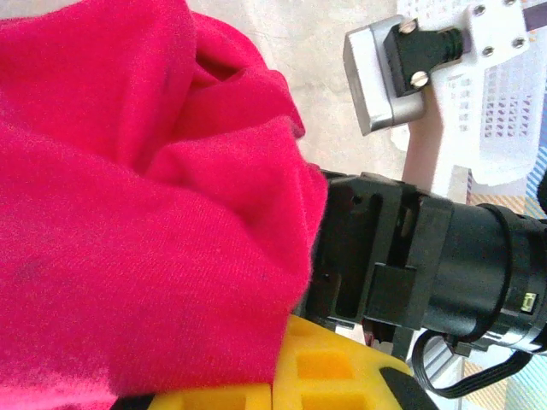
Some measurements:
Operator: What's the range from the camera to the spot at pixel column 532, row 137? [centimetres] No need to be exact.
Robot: 46 centimetres
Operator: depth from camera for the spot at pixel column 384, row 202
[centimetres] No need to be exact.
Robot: 10 centimetres
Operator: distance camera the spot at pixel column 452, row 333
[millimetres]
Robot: 134 millimetres
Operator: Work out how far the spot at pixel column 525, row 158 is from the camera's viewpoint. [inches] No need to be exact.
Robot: 18 inches
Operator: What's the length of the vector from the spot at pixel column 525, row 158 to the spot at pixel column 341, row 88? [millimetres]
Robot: 318 millimetres
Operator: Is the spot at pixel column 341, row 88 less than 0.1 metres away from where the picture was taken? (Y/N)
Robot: N
